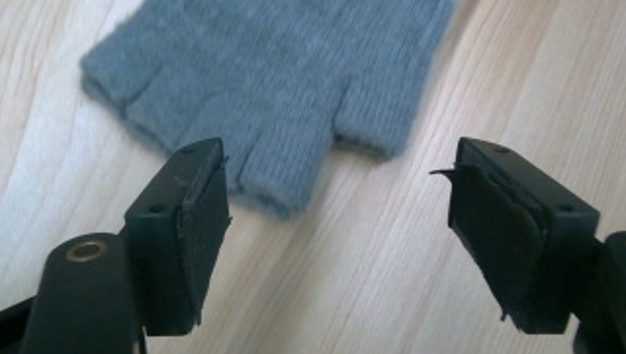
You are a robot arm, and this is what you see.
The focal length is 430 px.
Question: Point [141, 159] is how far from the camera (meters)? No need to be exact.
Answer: 0.16 metres

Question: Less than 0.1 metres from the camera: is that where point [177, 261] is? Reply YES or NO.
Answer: YES

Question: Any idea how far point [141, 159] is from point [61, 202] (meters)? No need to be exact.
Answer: 0.03 metres

